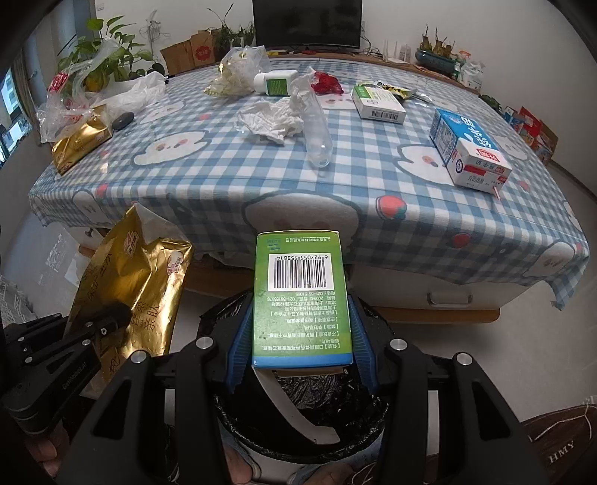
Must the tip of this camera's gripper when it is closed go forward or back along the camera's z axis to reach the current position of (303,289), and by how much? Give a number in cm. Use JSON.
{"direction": "back", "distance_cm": 1.8}

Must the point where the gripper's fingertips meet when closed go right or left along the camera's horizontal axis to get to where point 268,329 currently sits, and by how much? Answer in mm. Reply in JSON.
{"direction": "left", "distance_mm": 18}

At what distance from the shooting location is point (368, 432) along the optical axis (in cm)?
22.1

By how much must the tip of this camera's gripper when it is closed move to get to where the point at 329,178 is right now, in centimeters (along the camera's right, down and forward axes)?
(2.1, -9.2, 6.4)

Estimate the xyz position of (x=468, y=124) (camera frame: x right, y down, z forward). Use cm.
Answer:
(20.3, -14.8, 20.4)

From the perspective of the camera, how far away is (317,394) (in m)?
0.456

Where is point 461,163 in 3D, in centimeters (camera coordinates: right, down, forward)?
(15.2, -7.8, 17.6)

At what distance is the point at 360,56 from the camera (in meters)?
1.124

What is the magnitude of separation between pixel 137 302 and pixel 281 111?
0.236 m

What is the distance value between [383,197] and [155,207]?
0.230 m

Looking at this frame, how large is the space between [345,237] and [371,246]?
0.089ft

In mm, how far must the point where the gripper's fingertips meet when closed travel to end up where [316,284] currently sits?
24

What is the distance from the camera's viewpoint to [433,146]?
0.236 metres

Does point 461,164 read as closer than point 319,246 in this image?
No

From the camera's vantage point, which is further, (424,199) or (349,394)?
(349,394)

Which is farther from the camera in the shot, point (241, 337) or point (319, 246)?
point (319, 246)

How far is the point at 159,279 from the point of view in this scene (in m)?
0.171

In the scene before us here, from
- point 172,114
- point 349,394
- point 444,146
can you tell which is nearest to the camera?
point 444,146

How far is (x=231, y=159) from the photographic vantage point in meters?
0.215

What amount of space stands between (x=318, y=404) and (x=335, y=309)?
0.477m

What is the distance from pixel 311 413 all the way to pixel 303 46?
1903 millimetres

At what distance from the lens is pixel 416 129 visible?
0.849 ft

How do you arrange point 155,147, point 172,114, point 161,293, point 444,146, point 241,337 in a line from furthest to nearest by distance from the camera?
1. point 172,114
2. point 155,147
3. point 444,146
4. point 161,293
5. point 241,337

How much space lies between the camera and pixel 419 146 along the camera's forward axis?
0.760ft

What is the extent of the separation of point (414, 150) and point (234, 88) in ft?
0.937

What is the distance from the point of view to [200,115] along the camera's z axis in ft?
0.968

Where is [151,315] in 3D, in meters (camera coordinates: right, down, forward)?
(-0.127, 0.060, 0.154)
